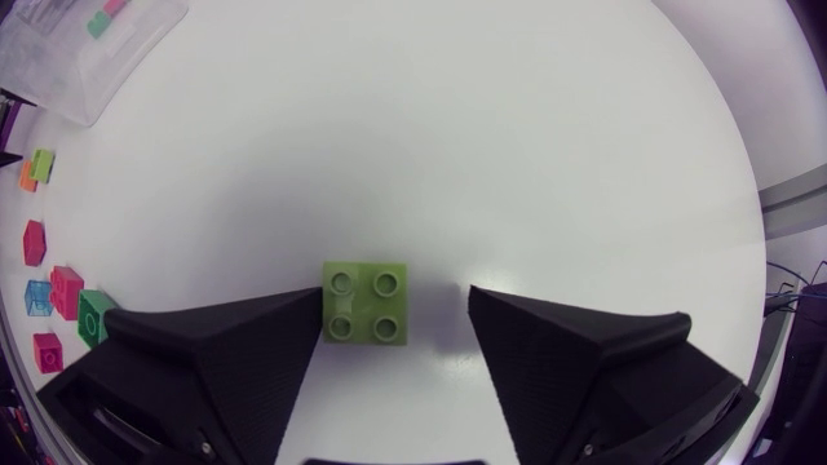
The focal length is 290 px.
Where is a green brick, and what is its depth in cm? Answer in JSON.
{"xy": [363, 286], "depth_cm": 10.4}
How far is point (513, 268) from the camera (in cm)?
12.5
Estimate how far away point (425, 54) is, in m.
0.144
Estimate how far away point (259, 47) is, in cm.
14.2
